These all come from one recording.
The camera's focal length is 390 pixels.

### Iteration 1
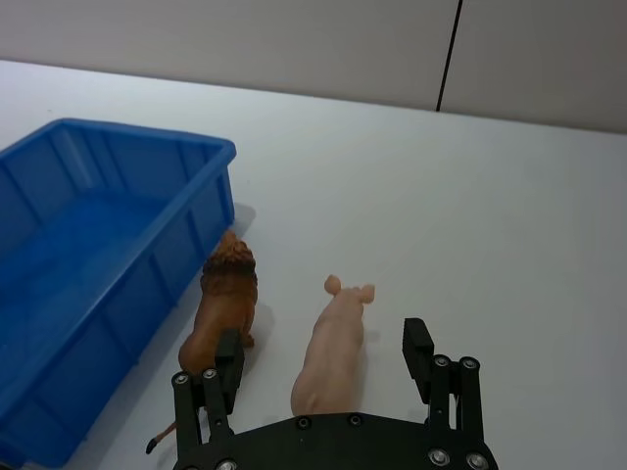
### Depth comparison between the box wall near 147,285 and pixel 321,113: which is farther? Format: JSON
{"answer": "pixel 321,113"}


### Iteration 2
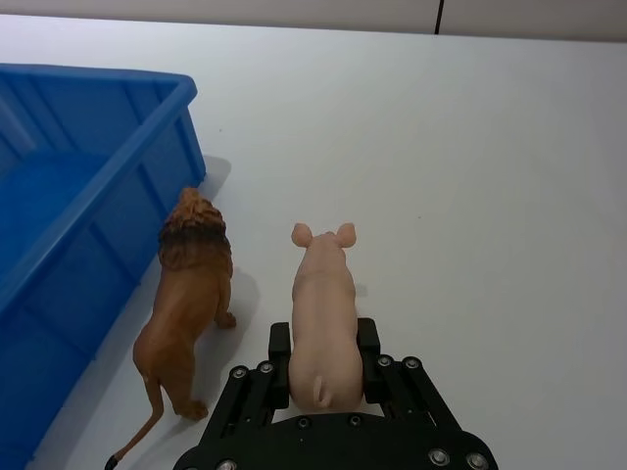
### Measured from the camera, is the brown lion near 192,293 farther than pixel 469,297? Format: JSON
{"answer": false}

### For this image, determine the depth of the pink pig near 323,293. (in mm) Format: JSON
{"answer_mm": 161}

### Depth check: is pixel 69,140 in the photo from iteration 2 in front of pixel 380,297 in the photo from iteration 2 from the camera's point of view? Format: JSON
{"answer": false}


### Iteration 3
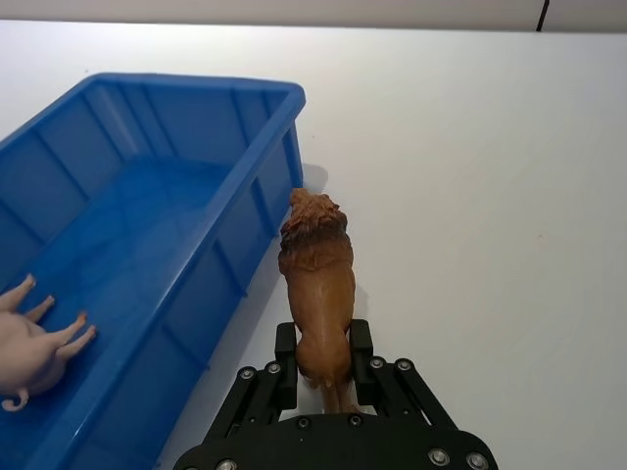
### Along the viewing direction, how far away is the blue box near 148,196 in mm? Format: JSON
{"answer_mm": 298}

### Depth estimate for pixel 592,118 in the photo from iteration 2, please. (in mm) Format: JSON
{"answer_mm": 312}

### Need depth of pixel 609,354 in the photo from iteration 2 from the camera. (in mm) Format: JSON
{"answer_mm": 190}

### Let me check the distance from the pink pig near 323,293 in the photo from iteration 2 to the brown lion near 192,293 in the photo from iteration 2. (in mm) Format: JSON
{"answer_mm": 57}

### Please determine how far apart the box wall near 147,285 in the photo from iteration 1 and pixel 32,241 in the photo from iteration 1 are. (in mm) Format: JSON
{"answer_mm": 161}

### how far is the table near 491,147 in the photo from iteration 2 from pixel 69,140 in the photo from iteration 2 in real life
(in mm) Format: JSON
{"answer_mm": 332}

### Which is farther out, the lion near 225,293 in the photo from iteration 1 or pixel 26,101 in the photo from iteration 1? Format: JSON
{"answer": "pixel 26,101 in the photo from iteration 1"}

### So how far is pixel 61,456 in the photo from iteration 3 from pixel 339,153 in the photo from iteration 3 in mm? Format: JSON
{"answer_mm": 253}

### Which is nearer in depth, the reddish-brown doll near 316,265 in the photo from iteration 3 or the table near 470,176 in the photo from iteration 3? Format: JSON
{"answer": "reddish-brown doll"}

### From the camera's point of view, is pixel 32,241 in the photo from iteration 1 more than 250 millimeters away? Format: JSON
{"answer": true}

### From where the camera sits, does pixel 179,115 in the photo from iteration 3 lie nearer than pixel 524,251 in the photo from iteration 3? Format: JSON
{"answer": false}

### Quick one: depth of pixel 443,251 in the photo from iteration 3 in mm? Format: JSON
{"answer_mm": 236}

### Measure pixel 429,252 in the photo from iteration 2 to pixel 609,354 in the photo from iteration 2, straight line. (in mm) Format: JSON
{"answer_mm": 102}

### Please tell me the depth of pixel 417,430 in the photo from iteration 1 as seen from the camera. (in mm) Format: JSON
{"answer_mm": 108}

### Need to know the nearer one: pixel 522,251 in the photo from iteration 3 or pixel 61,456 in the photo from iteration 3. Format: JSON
{"answer": "pixel 61,456 in the photo from iteration 3"}

